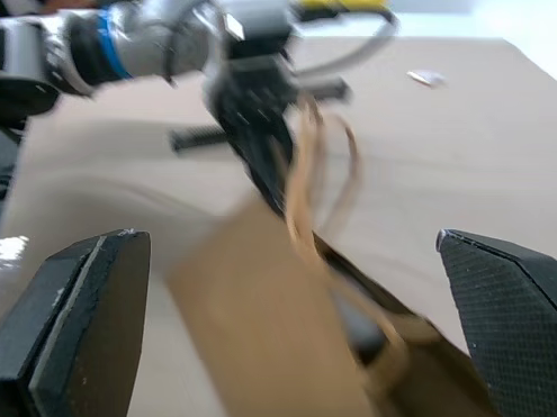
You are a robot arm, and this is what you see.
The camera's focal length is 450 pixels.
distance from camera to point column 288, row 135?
about 30.0 centimetres

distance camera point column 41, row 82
about 33.9 centimetres

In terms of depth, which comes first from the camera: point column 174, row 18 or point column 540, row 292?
point column 540, row 292

